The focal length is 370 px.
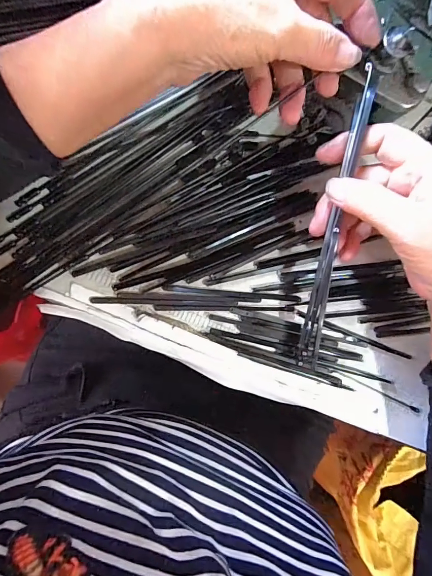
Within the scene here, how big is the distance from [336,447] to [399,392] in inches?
18.04

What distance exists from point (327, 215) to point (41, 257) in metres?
0.19

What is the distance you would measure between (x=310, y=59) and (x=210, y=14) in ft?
0.20

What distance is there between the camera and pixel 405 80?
0.779 ft

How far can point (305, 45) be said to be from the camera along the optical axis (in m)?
0.18

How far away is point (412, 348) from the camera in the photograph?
11.17 inches

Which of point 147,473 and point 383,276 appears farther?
point 383,276

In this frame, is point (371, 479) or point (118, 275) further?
point (371, 479)

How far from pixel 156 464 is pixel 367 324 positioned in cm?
18.2

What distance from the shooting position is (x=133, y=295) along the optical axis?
0.25 m

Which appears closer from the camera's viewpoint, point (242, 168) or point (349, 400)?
point (242, 168)

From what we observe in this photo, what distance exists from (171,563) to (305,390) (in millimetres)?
139

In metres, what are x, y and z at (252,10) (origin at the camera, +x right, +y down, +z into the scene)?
(0.016, -0.121, 0.160)

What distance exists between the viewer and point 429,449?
0.28m

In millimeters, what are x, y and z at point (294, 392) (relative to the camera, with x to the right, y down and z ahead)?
(58, 78, 271)

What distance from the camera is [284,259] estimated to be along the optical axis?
267 millimetres

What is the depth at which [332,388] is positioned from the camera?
0.908 feet

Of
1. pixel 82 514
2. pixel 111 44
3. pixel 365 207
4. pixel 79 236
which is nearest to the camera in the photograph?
pixel 111 44

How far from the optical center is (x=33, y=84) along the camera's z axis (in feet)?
0.52

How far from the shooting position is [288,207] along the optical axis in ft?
0.87

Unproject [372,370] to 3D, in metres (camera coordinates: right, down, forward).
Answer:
(0.121, 0.064, 0.283)

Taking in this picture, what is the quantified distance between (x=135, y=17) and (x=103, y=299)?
160mm

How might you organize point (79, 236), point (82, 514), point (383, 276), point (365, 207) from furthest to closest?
1. point (383, 276)
2. point (79, 236)
3. point (365, 207)
4. point (82, 514)
